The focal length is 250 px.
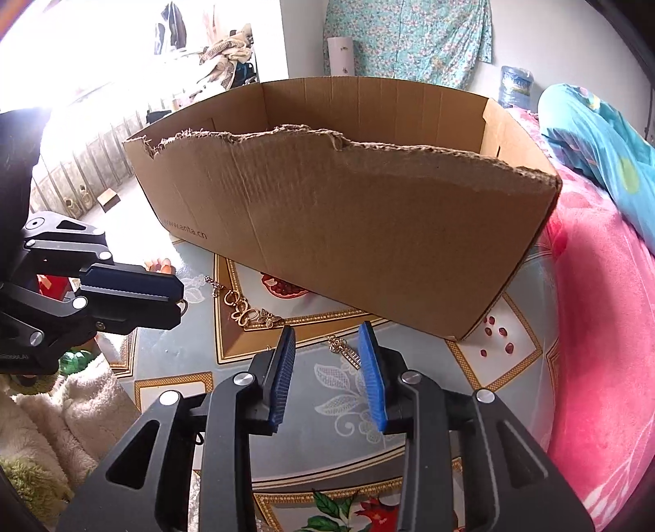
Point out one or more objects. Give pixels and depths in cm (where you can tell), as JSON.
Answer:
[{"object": "small pendant", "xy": [345, 352], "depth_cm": 14.2}, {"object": "chain", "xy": [245, 307]}]

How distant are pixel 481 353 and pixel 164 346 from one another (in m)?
0.213

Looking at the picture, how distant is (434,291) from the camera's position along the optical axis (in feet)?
0.377

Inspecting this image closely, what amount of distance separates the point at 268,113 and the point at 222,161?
0.863 ft

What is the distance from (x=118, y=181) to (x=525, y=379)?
283.9 cm

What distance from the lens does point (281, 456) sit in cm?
10.3

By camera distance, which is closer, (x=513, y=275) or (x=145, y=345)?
(x=513, y=275)

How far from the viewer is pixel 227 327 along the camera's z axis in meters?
0.158

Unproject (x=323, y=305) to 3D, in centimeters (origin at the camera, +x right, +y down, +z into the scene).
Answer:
(-0.1, 2.3, 16.6)

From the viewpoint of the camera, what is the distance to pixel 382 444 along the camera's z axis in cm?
10.4

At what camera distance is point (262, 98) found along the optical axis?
0.291 meters

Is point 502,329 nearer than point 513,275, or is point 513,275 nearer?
point 513,275

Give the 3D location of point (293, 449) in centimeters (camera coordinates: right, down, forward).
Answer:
(-1.6, 9.3, 10.6)

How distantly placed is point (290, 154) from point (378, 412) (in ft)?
0.331

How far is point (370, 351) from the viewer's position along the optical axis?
9.6cm

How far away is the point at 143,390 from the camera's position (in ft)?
0.410

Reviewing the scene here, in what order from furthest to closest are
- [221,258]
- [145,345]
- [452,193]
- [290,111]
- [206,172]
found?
[290,111] > [221,258] > [145,345] > [206,172] > [452,193]

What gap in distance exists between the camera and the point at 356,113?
0.263 m
